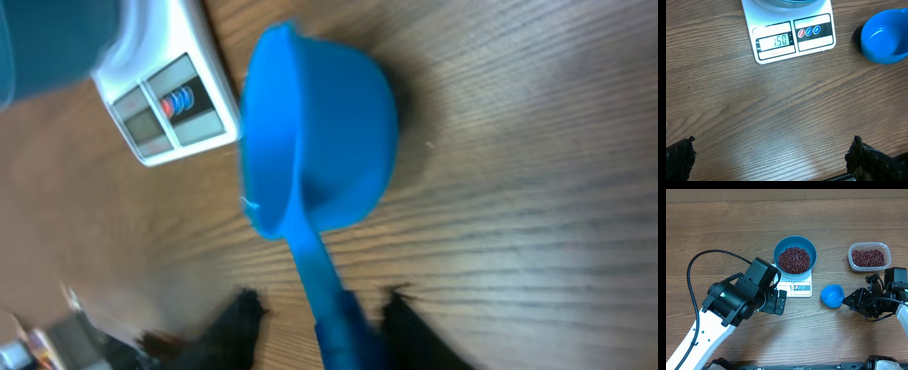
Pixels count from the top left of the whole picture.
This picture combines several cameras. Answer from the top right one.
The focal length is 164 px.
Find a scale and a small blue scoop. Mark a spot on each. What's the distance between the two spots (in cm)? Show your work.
Scale: pixel (788, 37), depth ≈ 29.1 cm
Small blue scoop: pixel (892, 37), depth ≈ 30.6 cm
Offset across the image ≈ 19.8 cm
Depth offset = 30.6 - 29.1 = 1.5 cm
Straight-line distance = √(offset across the image² + depth offset²) = √(19.8² + 1.5²) = 19.9 cm
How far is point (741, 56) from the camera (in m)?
0.304
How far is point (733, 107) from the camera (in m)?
0.311
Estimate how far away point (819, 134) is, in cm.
33.3
